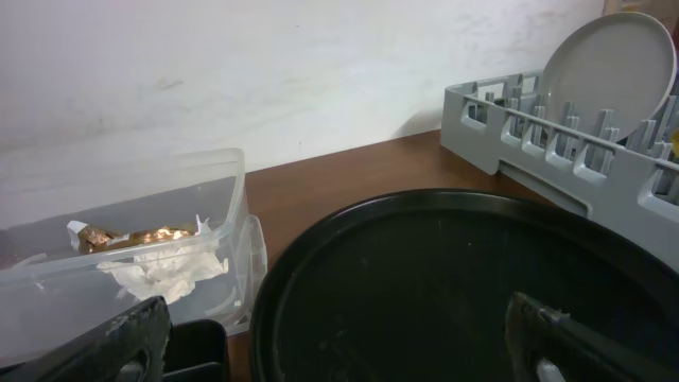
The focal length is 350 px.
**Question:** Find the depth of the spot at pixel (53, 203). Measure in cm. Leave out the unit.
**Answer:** 53.4

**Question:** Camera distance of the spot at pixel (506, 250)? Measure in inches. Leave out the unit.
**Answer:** 14.6

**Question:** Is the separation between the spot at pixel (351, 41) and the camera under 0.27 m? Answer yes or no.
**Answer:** No.

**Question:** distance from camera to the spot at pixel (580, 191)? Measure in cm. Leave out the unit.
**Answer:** 38.4

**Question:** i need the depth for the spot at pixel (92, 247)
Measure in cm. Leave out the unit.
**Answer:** 40.3

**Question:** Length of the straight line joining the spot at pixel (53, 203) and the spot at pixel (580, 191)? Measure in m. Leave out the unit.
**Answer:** 0.736

